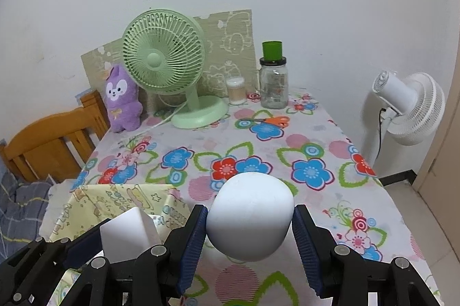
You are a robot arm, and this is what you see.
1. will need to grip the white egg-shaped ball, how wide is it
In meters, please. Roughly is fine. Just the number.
0.04
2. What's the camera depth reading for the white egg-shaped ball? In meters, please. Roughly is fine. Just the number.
0.11
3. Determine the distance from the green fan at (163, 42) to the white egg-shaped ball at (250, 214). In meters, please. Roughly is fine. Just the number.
0.41
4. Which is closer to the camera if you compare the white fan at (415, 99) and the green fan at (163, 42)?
green fan
